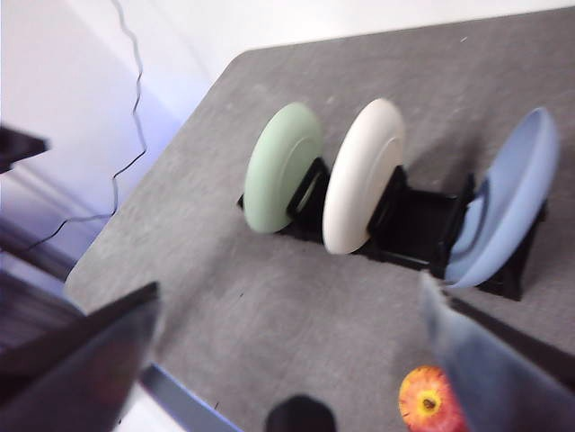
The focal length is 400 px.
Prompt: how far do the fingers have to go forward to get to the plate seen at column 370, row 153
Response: 0.308 m ahead.

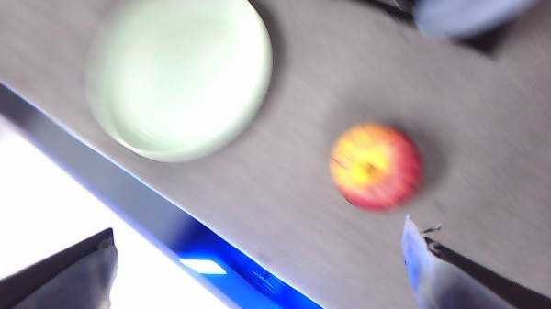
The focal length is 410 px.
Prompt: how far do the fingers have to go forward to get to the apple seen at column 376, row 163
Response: 0.181 m ahead.

